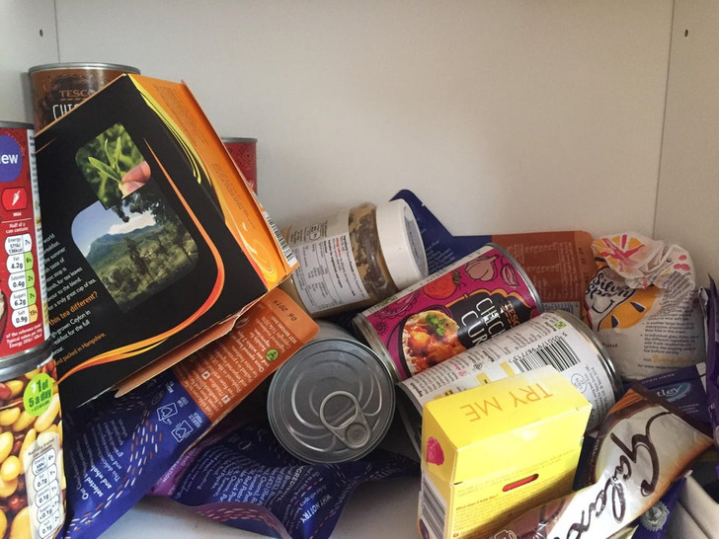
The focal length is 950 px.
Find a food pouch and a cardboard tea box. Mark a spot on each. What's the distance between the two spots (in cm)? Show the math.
Food pouch: pixel (170, 414), depth ≈ 53.1 cm
Cardboard tea box: pixel (145, 235), depth ≈ 48.7 cm
Offset in the image plane ≈ 9.9 cm
Depth offset = 53.1 − 48.7 = 4.4 cm
Straight-line distance = √(offset in the image plane² + depth offset²) = √(9.9² + 4.4²) = 10.8 cm
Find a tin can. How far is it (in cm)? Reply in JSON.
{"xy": [519, 358], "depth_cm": 54.1}
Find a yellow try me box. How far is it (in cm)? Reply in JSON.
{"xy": [498, 451], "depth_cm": 43.2}
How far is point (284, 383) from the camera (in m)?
0.557
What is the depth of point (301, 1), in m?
0.664
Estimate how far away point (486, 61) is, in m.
0.675
